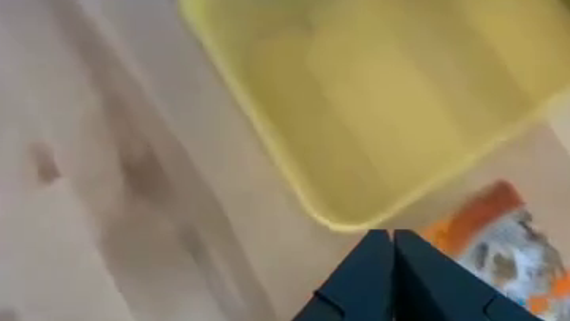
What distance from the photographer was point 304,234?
0.793 ft

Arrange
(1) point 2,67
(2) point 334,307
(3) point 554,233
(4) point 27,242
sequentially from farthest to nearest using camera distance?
(1) point 2,67
(4) point 27,242
(3) point 554,233
(2) point 334,307

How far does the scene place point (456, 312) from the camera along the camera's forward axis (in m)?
0.07

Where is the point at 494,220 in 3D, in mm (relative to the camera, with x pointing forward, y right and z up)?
(194, 83, -24)

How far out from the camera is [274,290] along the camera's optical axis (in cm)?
23.7

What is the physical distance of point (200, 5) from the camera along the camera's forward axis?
0.710ft

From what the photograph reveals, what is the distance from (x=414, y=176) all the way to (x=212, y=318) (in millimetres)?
114

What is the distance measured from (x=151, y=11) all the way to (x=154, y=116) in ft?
0.19

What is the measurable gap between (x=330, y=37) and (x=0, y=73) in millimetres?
166

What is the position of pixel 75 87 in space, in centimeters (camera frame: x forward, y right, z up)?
(27.2, -10.3, 3.6)

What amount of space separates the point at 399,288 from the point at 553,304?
13.3cm

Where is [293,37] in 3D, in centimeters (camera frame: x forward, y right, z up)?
(26.7, 0.5, 6.3)

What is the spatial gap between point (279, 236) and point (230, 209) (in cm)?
2.7

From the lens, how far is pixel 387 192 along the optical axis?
24.3cm

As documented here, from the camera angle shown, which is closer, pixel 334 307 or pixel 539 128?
pixel 334 307

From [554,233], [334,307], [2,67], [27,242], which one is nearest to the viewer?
[334,307]

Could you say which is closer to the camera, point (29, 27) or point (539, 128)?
point (539, 128)

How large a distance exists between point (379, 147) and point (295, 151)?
0.134 feet

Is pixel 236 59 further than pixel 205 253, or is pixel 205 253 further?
pixel 236 59

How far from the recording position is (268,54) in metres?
0.27

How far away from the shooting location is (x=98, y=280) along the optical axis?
246mm

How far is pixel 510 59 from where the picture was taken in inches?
9.96

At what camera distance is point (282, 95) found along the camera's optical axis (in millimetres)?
260
